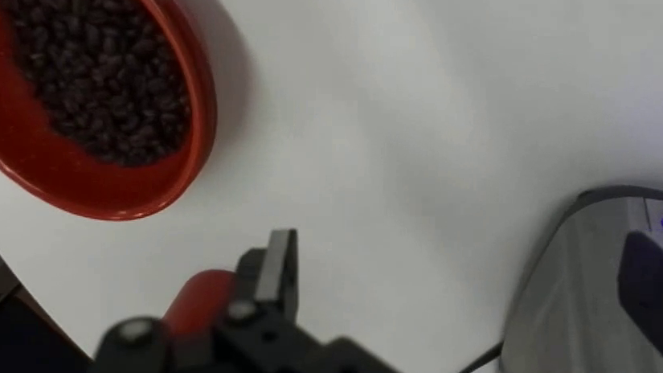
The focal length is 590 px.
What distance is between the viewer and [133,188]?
37.2 centimetres

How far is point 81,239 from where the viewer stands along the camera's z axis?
0.510m

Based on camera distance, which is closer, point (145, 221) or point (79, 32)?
point (79, 32)

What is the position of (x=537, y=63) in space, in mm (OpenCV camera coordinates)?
(110, -66, 313)

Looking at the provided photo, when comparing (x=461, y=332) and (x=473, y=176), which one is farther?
(x=461, y=332)

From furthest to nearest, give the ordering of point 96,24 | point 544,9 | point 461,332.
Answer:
point 461,332, point 96,24, point 544,9

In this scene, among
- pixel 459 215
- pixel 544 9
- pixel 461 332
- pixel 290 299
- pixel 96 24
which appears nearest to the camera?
pixel 290 299

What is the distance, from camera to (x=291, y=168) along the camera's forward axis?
1.320 ft

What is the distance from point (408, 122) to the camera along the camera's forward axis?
1.170ft

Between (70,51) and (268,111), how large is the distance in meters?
0.122

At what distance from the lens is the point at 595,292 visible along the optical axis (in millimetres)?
266

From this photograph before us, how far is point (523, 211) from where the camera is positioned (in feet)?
1.212

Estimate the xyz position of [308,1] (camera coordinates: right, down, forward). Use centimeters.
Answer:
(-1.3, -10.4, 33.0)

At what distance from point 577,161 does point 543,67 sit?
0.063 meters

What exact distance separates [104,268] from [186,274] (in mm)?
82

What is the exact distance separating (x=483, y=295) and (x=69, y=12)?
0.327m

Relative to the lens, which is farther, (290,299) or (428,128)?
(428,128)

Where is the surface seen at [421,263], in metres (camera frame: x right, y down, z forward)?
(0.064, 0.055, 0.419)

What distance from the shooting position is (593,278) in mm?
274

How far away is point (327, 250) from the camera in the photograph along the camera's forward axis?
437 millimetres

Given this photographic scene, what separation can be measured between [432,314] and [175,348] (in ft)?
1.177

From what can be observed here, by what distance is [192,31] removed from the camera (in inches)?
12.83

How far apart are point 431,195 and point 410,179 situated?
0.70 inches
